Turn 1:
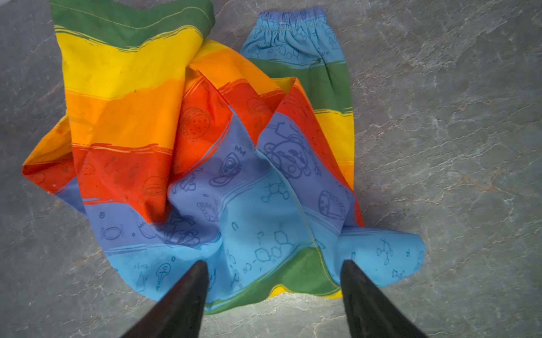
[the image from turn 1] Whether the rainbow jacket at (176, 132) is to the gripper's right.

nope

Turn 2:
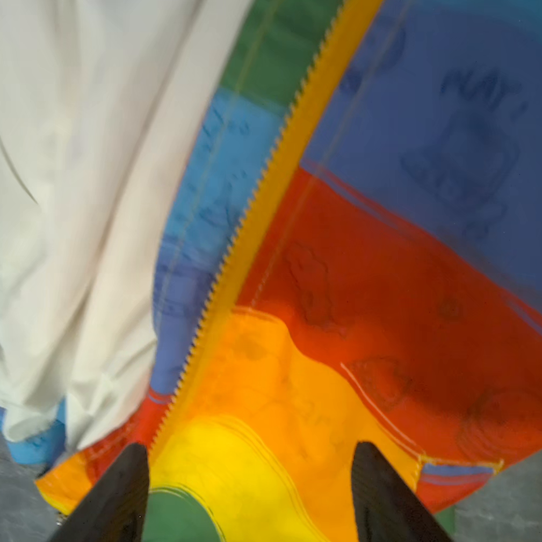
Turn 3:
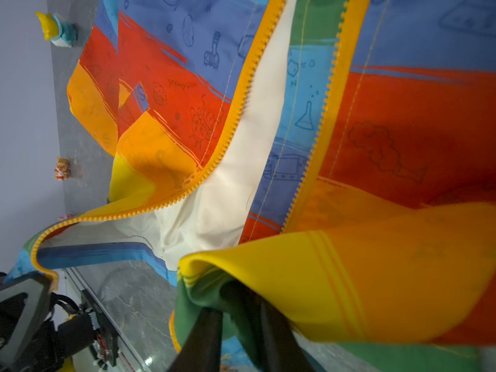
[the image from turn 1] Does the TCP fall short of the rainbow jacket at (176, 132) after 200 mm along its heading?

nope

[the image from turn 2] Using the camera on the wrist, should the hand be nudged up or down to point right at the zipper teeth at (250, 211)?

up

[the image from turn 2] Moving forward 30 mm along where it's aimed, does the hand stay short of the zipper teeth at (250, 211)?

yep

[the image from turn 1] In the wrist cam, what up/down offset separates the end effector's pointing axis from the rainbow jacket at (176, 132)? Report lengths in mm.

36 mm up

